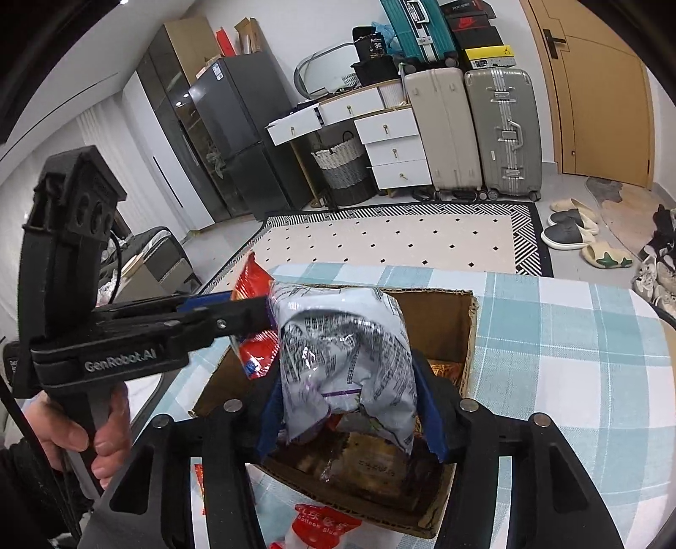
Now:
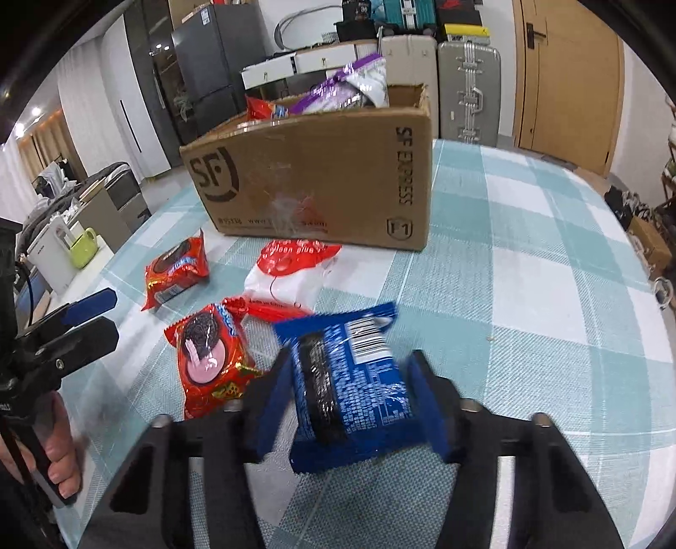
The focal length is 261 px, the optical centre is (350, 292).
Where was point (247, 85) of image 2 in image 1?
[277, 142]
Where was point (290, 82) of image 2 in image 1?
[321, 132]
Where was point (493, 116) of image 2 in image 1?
[535, 147]
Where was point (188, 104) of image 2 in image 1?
[221, 161]
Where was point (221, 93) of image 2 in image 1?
[252, 150]
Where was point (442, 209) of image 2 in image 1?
hidden
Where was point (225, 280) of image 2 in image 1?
[264, 505]
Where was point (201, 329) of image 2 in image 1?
out of view
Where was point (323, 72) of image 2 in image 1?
[352, 121]
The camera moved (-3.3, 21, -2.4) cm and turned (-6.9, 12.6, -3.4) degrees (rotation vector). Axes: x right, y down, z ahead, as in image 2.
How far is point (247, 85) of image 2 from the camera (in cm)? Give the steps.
Same point in image 1: (277, 142)
Lens distortion: too large to triangulate
Depth by eye: about 140.4 cm
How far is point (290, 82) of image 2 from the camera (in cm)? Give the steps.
Same point in image 1: (321, 132)
Lens distortion: too large to triangulate
Depth by eye: about 145.3 cm
